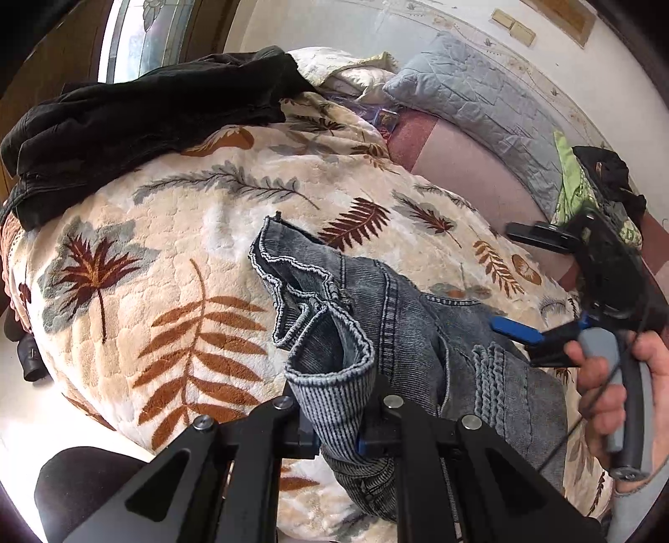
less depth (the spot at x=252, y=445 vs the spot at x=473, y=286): The spot at x=252, y=445
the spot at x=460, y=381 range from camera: 21 centimetres
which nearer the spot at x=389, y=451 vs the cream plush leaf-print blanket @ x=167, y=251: The spot at x=389, y=451
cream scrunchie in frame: Nope
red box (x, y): Red box not found
